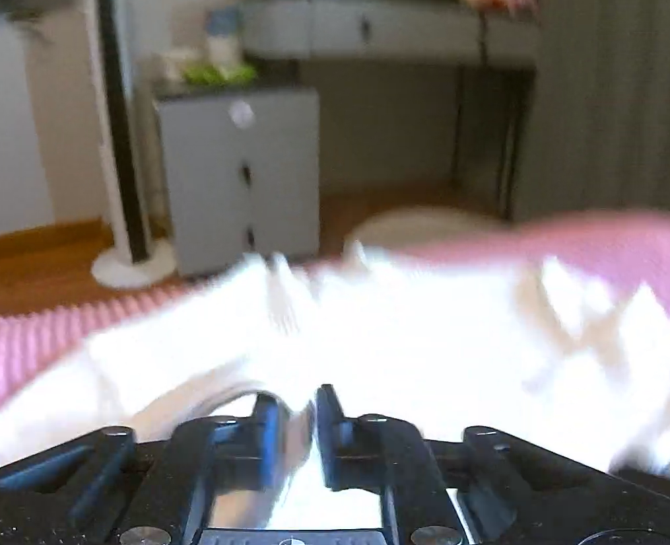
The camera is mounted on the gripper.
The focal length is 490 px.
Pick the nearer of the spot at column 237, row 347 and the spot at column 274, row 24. spot at column 237, row 347
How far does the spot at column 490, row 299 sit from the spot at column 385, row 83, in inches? 57.2
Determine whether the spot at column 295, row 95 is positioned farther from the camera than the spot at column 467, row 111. No.
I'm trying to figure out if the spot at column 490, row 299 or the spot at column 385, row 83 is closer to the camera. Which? spot at column 490, row 299
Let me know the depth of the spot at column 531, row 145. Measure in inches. 59.2
